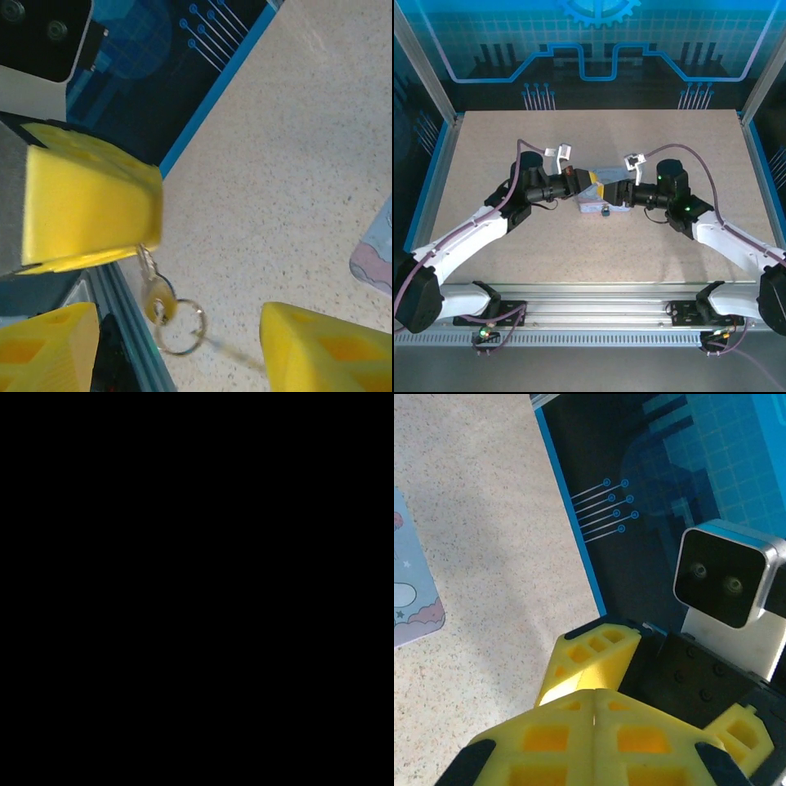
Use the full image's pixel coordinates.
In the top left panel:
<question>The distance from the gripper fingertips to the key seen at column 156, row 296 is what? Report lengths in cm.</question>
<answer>About 1.2 cm</answer>
